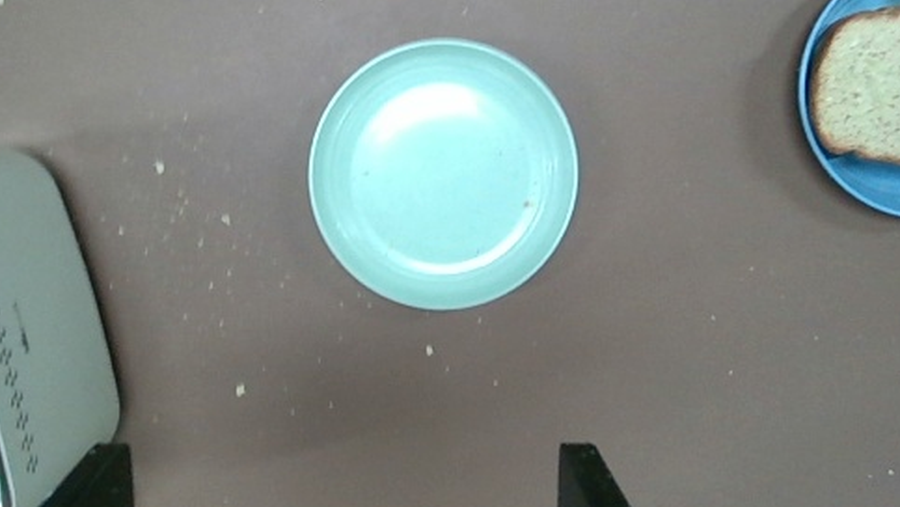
**What's the left-right, up-down, front-back correction to get the jaws on the mint-green plate at (x=444, y=176) (mm)? No need to be exact.**
right 48, up 35 and forward 392

